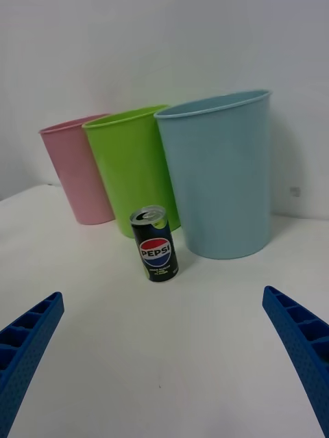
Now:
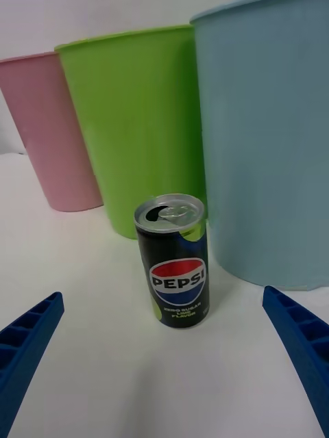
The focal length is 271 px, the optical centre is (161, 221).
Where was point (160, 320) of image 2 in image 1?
[149, 278]
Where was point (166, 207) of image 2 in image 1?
[146, 212]
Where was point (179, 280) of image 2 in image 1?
[155, 251]
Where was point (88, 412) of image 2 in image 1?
[110, 320]
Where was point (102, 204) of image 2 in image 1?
[114, 218]
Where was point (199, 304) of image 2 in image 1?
[169, 266]
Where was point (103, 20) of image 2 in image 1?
[110, 96]
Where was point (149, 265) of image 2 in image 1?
[139, 244]
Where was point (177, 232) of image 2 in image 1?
[150, 224]
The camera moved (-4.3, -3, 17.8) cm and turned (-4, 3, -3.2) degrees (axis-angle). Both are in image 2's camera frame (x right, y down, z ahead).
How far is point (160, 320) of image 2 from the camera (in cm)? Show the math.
Match in image 1: (149, 278)
Lens distortion: small
Without the rotation = (149, 278) rotated by (4, -3, 3.2) degrees = (132, 258)
Shift in y = 258 - 320 = -62 px
Pixels from centre = 258 - 221 = 37 px
Depth = (focal length * move down - pixels from centre * move ahead) / shift = (271 * (-3) - 37 * 17.8) / (-62) = (-813 - 658.6) / (-62) = -1471.6 / (-62) = 23.7 cm
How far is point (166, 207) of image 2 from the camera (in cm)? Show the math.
Match in image 1: (146, 212)
Lens distortion: small
Without the rotation = (146, 212) rotated by (4, -3, 3.2) degrees = (133, 192)
Shift in x = 133 - 166 = -33 px
Pixels from centre = 133 - 161 = -28 px
Depth = (focal length * move right - pixels from centre * move ahead) / shift = (271 * (-4.3) - (-28) * 17.8) / (-33) = (-1165.3 - (-498.4)) / (-33) = -666.9 / (-33) = 20.2 cm
